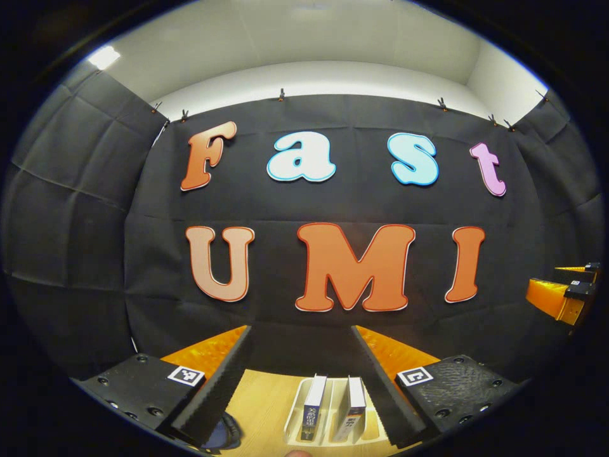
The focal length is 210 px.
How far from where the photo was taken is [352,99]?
68.4cm

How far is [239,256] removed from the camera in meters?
0.675

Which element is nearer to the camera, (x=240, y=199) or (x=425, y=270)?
(x=425, y=270)

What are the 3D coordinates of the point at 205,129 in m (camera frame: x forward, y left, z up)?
(0.792, 0.472, 0.547)

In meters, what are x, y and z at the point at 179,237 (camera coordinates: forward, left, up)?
(0.737, 0.525, -0.041)

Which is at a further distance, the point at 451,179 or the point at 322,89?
the point at 322,89

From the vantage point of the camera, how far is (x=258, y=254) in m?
0.672

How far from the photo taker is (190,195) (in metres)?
0.751

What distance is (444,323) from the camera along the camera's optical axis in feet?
1.677

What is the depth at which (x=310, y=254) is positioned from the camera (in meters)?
0.635

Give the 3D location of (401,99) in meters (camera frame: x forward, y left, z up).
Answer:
(0.656, -0.439, 0.657)

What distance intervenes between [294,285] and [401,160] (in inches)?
24.05

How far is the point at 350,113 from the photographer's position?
2.223 feet

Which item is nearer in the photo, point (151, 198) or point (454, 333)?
point (454, 333)

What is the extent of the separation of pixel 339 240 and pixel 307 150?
1.243 ft

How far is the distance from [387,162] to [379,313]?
58.5 cm

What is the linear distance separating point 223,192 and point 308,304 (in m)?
0.553

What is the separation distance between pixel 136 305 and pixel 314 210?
917mm

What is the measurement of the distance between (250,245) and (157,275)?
0.469m

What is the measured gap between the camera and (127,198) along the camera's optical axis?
0.656 metres

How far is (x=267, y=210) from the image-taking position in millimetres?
682
